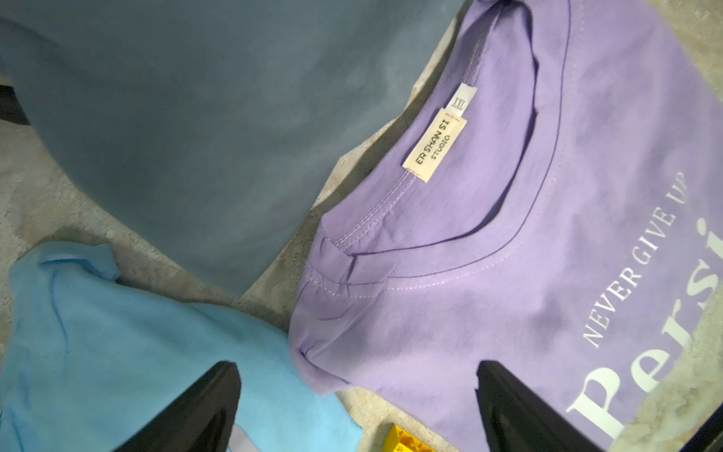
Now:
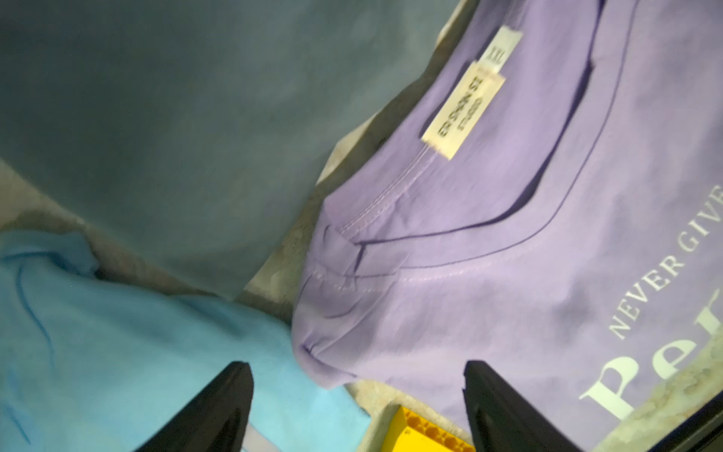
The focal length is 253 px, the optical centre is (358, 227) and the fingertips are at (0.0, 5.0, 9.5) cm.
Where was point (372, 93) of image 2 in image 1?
[361, 124]
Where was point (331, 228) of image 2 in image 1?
[327, 240]
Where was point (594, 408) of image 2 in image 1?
[583, 423]
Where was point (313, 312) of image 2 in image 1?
[309, 315]
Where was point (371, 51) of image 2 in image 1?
[361, 95]
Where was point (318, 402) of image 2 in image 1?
[311, 410]
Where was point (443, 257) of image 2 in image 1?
[426, 267]
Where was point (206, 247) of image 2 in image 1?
[219, 250]
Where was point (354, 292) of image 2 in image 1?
[346, 298]
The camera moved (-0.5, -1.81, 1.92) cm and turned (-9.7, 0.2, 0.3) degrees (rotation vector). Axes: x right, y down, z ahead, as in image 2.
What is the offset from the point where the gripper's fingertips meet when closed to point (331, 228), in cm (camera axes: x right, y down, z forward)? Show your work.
Match in image 1: (327, 240)
Lens distortion: small
Without the rotation = (327, 240) rotated by (9.7, -0.2, -0.3) degrees = (326, 197)
Disparity in y = 197 - 228 = -31 px
Pixels from centre = 197 - 227 = -30 px
Depth = (focal length × move down - pixels from centre × move ahead) / disparity = (253 × (-1.81) - (-30) × 1.92) / (-31) = (-457.93 - (-57.6)) / (-31) = -400.33 / (-31) = 12.9 cm
Right of the camera = (x - centre x) × depth / focal length = (331 - 358) × 12.9 / 253 = -1.4 cm
Down from the camera = (y - centre y) × depth / focal length = (228 - 227) × 12.9 / 253 = 0.1 cm
From the fingertips = (right, down, depth) - fingertips = (-1.4, 0.1, 12.9) - (0.0, 5.0, 9.5) = (-1.4, -4.9, 3.4) cm
Between the fingers? no
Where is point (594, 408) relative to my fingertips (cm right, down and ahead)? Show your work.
Match in image 1: (583, 423)
Lens distortion: small
Without the rotation = (583, 423) rotated by (9.7, -0.2, -0.3) degrees = (559, 360)
Disparity in y = 360 - 408 = -48 px
Pixels from centre = 360 - 227 = 133 px
Depth = (focal length × move down - pixels from centre × move ahead) / disparity = (253 × (-1.81) - 133 × 1.92) / (-48) = (-457.93 - 255.36) / (-48) = -713.29 / (-48) = 14.9 cm
Right of the camera ≈ 14.0 cm
Down from the camera ≈ 10.0 cm
From the fingertips = (right, down, depth) - fingertips = (14.0, 10.0, 14.9) - (0.0, 5.0, 9.5) = (14.0, 5.0, 5.4) cm
Between the fingers? no
